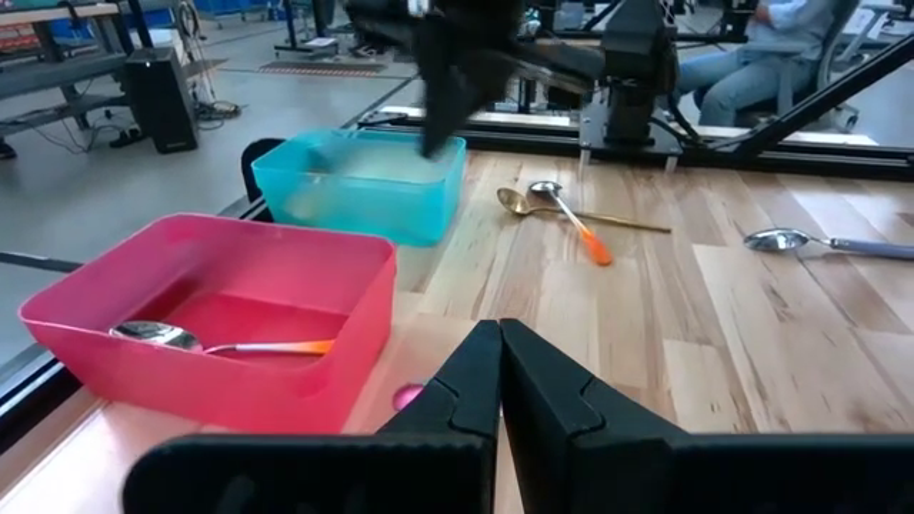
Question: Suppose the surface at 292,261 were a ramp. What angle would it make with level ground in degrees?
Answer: 86

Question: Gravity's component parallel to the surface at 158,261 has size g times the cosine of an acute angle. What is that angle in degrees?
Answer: 1

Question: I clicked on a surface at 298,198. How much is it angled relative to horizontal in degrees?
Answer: 88

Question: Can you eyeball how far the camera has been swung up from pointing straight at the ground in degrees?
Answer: 57

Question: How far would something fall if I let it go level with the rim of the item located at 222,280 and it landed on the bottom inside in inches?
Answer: 2.5

